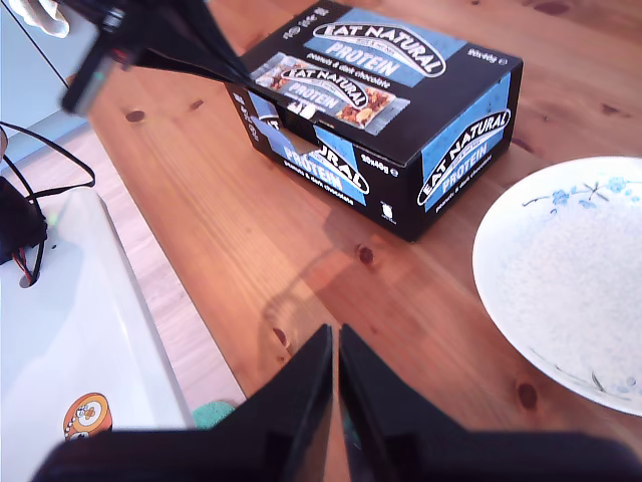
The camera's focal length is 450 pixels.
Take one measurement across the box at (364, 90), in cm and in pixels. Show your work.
Real size ~ 24.6 cm
Edges: (270, 35), (488, 164)
Size in the image = sqrt((488 - 270)**2 + (164 - 35)**2) = 253 px
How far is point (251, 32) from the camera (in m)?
0.68
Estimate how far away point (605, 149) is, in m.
0.40
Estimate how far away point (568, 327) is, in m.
0.30
